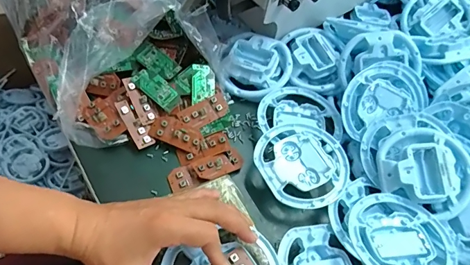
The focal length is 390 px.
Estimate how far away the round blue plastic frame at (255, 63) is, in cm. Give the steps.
Edges: (219, 65), (293, 65)
Actual size ≈ 9.9 cm
Size in the image = 293 - 219 = 74 px
Depth = focal length × actual size / size in the image = 390 × 9.9 / 74 = 52.2 cm
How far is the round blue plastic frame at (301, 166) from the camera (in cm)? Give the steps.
Edges: (255, 165), (349, 165)
Actual size ≈ 10.7 cm
Size in the image = 349 - 255 = 94 px
Depth = focal length × actual size / size in the image = 390 × 10.7 / 94 = 44.4 cm
